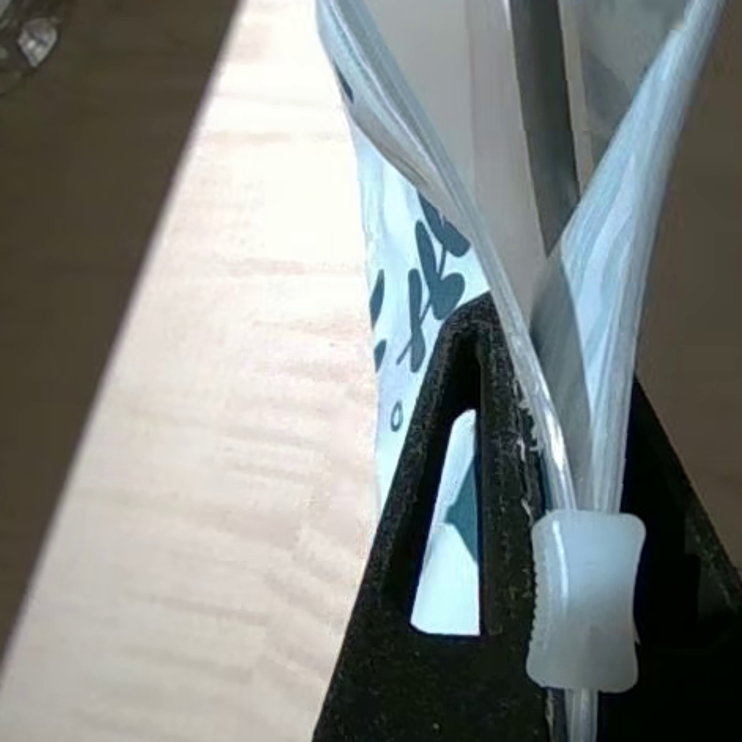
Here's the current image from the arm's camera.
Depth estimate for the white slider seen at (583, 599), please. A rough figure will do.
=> 8 cm
